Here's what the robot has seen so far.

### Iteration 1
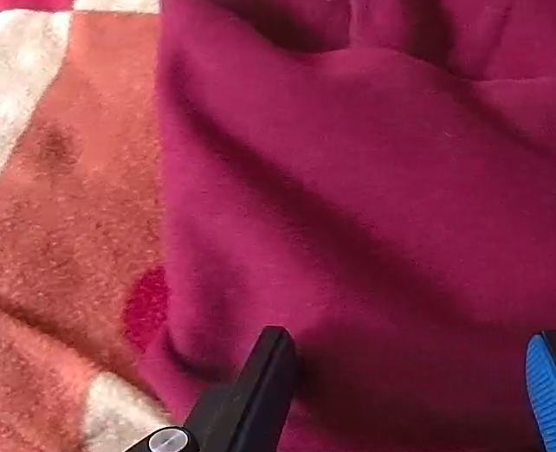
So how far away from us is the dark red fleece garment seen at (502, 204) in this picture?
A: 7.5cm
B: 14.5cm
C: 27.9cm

B

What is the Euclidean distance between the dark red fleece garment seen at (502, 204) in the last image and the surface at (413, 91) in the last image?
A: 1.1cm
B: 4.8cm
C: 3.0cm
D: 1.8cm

B


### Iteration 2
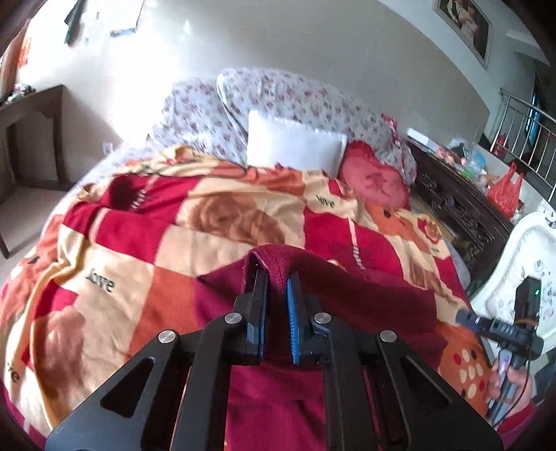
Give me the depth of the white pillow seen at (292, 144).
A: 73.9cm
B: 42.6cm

A

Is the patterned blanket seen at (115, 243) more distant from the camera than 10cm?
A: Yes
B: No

A

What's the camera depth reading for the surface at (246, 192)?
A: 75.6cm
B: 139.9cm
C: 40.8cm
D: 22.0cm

C


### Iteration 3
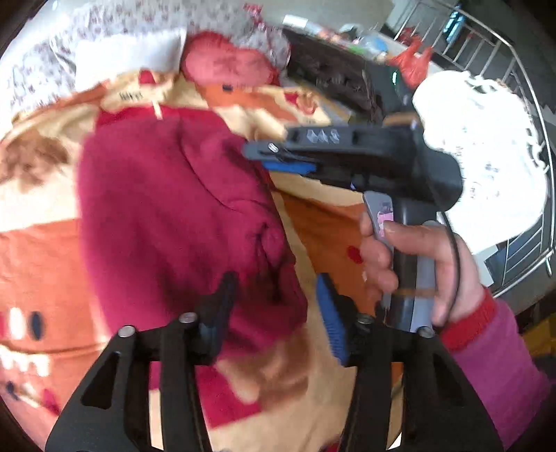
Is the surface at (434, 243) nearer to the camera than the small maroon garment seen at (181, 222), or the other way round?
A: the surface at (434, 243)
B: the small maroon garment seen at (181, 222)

A

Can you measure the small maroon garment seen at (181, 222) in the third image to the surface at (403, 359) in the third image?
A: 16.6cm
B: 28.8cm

A

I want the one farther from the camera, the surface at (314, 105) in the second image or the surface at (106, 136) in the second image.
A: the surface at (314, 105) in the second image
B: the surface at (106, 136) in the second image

B

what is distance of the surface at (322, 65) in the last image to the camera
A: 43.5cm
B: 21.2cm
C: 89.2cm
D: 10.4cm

C

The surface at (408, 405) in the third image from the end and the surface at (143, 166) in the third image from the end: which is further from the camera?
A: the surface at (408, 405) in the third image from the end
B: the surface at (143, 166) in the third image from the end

B

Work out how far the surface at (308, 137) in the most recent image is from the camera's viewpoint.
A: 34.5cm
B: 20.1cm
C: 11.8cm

C

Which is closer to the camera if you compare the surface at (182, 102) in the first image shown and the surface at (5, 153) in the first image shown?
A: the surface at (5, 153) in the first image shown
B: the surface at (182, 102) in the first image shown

B

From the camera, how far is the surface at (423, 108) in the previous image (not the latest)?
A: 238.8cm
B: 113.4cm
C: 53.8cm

B

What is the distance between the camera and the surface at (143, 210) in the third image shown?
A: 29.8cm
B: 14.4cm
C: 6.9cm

B

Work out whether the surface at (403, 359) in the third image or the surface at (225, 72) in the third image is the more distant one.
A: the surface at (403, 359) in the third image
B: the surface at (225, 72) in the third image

B

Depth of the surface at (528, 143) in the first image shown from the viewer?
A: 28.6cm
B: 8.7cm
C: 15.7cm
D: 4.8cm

C

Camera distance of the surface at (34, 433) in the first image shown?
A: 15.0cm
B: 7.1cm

A

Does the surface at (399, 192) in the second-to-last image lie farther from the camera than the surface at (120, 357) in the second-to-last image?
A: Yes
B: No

A

